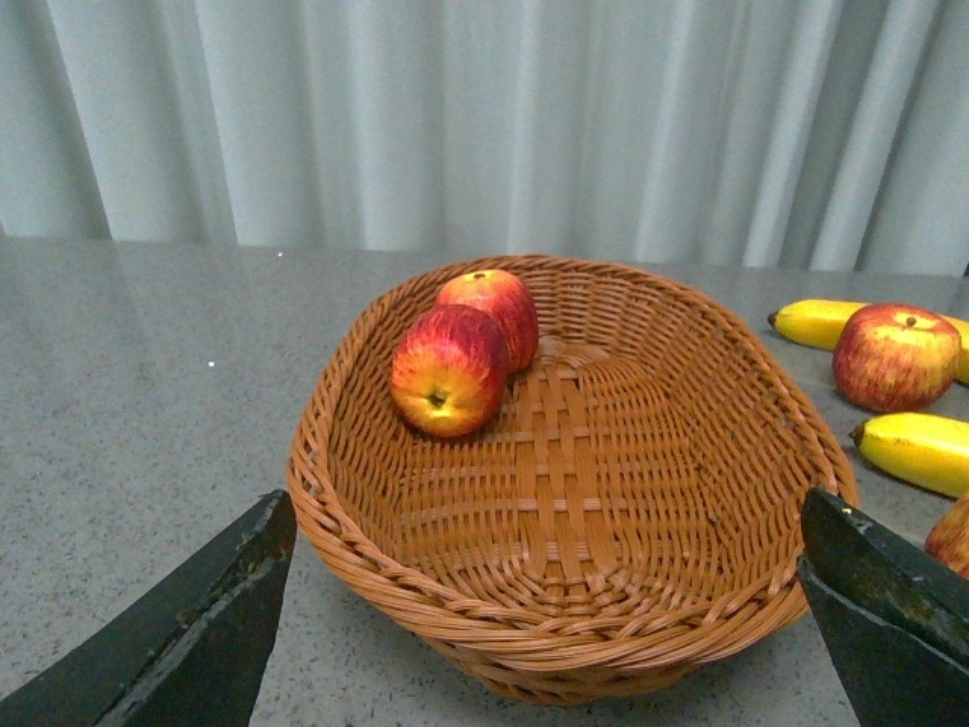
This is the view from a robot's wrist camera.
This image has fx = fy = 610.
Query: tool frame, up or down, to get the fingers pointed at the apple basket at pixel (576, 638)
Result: Down
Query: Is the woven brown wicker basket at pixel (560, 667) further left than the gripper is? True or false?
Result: False
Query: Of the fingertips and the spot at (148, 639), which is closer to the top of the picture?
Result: The fingertips
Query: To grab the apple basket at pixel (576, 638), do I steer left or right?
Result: Right
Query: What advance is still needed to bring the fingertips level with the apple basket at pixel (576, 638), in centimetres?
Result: Around 3.5 cm
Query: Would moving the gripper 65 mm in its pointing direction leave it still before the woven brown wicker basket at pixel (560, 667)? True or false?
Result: False
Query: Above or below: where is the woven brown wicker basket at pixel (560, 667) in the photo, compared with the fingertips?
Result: Below
